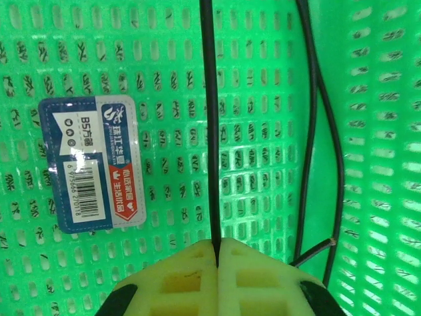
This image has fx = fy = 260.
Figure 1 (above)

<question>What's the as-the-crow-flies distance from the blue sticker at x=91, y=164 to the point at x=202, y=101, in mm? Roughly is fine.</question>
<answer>approx 51 mm</answer>
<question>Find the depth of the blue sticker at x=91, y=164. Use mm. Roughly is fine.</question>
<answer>Close to 103 mm.</answer>
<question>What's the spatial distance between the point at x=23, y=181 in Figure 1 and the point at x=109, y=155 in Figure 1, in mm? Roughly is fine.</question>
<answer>About 34 mm apart.</answer>
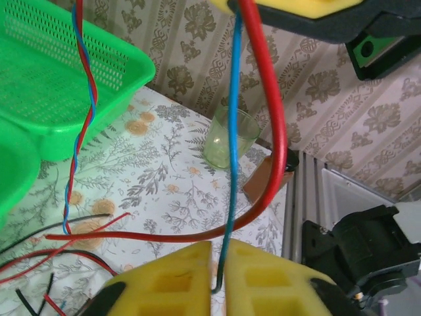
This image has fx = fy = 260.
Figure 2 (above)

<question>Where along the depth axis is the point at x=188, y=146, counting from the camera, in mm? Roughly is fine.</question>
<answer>It's about 481 mm away.</answer>
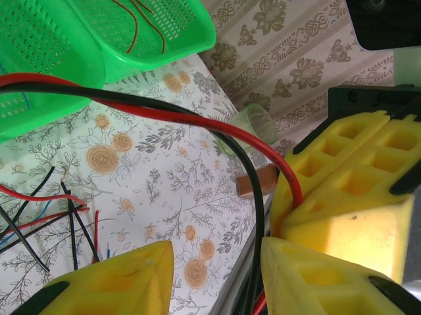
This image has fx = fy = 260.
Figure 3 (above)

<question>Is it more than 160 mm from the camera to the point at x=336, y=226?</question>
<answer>no</answer>
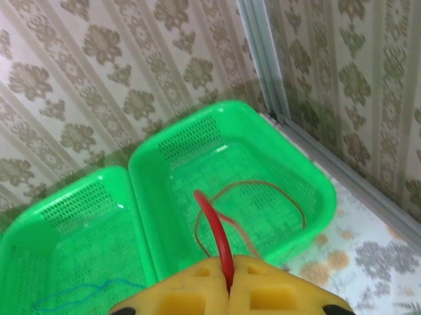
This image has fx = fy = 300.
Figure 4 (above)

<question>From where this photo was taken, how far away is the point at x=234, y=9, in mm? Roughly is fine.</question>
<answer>Somewhere near 593 mm.</answer>
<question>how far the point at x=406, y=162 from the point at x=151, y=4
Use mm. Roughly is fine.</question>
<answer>I'd say 492 mm.</answer>
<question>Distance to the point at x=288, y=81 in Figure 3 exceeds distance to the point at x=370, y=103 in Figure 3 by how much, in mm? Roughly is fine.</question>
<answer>By about 444 mm.</answer>
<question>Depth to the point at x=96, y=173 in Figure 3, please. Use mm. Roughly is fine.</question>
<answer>318 mm from the camera.</answer>
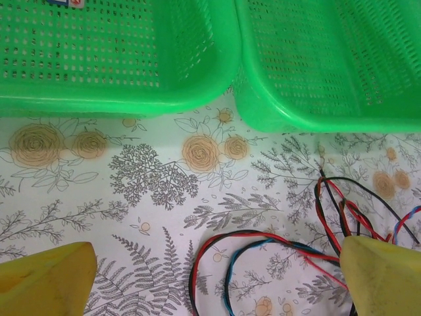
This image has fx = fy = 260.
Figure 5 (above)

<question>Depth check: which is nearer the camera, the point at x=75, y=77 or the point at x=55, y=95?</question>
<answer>The point at x=55, y=95, by the look of it.</answer>
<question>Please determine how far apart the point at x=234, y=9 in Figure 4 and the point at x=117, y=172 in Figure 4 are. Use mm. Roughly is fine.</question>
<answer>My estimate is 397 mm.</answer>
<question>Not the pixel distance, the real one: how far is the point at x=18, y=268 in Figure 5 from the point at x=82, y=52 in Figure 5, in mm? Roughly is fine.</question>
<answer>About 236 mm, straight-line.</answer>
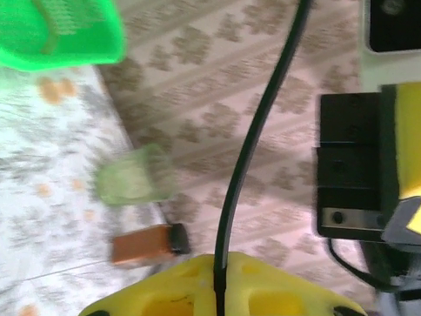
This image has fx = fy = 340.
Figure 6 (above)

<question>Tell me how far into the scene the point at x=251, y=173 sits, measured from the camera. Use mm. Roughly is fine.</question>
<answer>That's 631 mm.</answer>
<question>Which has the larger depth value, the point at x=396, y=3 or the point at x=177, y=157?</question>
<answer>I'd go with the point at x=177, y=157.</answer>
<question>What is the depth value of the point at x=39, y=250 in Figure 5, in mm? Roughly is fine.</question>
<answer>Its depth is about 197 mm.</answer>
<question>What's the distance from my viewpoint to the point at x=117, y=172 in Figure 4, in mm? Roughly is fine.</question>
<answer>Approximately 598 mm.</answer>
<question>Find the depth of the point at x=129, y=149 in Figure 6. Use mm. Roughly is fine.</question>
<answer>600 mm from the camera.</answer>
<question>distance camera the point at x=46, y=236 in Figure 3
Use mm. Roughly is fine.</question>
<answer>258 mm.</answer>
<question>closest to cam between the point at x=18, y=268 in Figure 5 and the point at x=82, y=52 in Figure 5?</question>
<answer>Pretty sure it's the point at x=18, y=268 in Figure 5.</answer>
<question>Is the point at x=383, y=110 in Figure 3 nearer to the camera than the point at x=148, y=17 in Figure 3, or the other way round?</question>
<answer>The point at x=383, y=110 in Figure 3, I think.</answer>
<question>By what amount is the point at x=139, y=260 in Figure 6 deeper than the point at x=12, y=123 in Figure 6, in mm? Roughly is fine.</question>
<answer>Roughly 77 mm farther from the camera.</answer>
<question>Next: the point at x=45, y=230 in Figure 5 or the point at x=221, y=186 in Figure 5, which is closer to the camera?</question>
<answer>The point at x=45, y=230 in Figure 5, I think.</answer>
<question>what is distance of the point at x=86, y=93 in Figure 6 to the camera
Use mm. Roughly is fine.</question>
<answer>Somewhere near 526 mm.</answer>
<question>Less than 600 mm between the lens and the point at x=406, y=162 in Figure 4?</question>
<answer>yes</answer>
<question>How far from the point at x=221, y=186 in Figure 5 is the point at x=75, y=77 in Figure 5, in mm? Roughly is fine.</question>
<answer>177 mm</answer>
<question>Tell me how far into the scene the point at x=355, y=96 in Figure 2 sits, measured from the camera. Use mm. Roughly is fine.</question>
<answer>Somewhere near 509 mm.</answer>
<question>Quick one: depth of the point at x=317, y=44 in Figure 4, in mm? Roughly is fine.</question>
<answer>That's 476 mm.</answer>
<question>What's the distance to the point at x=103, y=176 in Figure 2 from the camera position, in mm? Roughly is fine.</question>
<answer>Close to 367 mm.</answer>
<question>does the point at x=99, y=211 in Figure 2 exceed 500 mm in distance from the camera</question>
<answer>no</answer>
